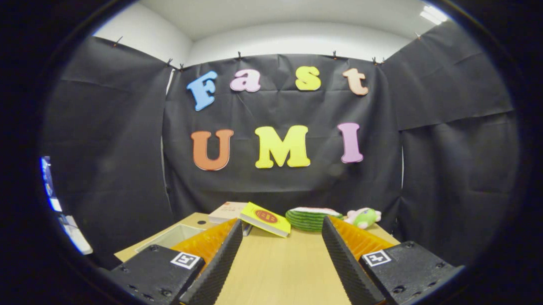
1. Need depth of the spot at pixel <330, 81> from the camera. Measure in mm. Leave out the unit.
1049
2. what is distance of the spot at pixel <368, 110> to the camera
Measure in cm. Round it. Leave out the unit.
97
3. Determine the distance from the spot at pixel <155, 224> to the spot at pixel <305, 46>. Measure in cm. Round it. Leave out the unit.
212
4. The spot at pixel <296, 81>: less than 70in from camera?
Yes.
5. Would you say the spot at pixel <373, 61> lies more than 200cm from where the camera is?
No.
